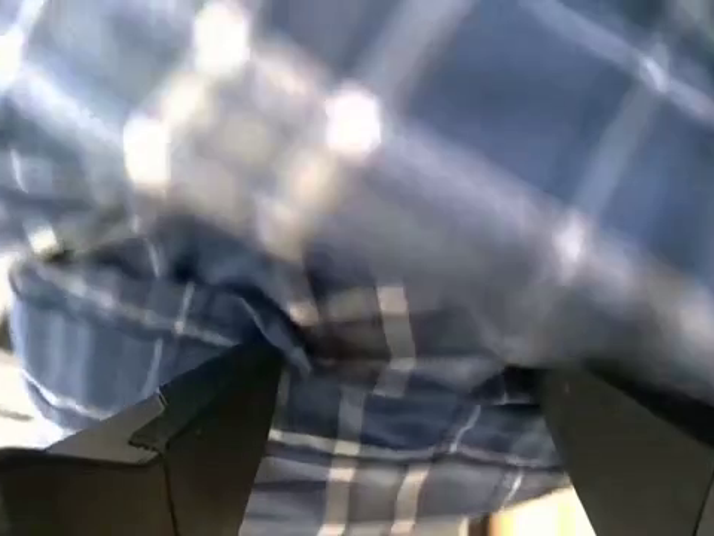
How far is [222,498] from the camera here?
0.246 ft

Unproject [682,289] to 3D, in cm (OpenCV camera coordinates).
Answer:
(4.9, 0.3, 7.1)

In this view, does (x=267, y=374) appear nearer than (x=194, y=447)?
No

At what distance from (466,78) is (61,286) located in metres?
0.09

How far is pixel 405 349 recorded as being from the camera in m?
0.09

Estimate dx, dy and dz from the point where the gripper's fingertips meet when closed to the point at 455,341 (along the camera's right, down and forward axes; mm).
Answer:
(6, -6, -19)

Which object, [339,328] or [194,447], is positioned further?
[339,328]

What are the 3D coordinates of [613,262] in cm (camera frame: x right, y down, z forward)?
(3.9, -0.1, 7.2)

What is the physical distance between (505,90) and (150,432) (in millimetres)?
70

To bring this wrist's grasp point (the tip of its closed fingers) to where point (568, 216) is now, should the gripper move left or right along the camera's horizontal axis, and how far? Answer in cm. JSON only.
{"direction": "right", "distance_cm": 2.0}

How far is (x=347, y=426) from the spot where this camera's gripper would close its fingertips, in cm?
2.1

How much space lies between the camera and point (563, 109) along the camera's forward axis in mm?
74

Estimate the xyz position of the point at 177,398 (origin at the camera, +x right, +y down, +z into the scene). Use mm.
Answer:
(-27, 20, 72)

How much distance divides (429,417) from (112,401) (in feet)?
0.21

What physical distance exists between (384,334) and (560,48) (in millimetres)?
56

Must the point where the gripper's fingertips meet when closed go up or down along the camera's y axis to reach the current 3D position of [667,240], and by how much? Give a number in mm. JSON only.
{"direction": "up", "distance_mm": 24}

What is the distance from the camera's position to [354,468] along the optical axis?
0.10 metres

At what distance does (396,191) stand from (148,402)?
0.05 metres

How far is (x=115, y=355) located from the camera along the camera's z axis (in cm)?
9.6

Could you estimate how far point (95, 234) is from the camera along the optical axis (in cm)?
9.2

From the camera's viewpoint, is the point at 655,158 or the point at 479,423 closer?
the point at 655,158

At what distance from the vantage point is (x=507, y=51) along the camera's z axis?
74 millimetres

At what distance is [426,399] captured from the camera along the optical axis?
9.9cm

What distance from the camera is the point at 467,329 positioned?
0.09 m

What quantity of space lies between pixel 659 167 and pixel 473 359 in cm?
4.5
